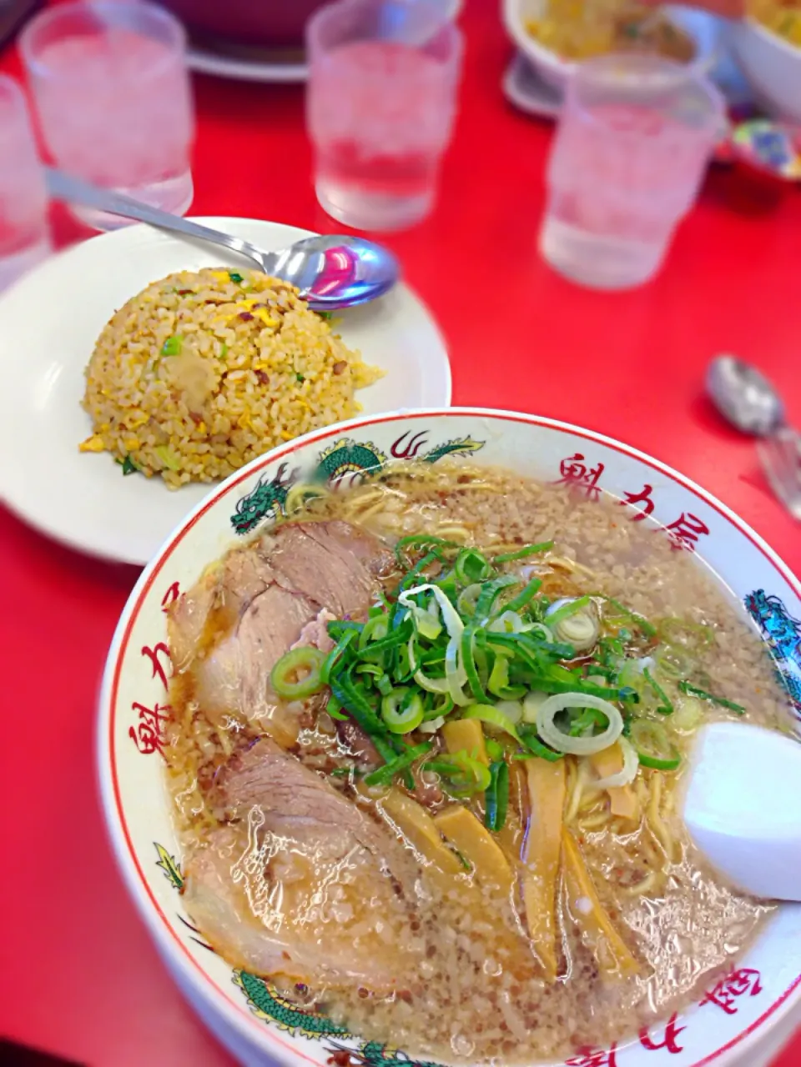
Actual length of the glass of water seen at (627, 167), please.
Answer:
Approx. 4.4in
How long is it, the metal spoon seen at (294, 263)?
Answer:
Approx. 5.5in
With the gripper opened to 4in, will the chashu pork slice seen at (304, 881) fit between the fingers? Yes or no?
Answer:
Yes
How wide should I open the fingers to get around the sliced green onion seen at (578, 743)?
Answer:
Approx. 1.0in
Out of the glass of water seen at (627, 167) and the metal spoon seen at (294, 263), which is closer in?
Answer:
The metal spoon
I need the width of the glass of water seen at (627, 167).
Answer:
Approx. 2.8in
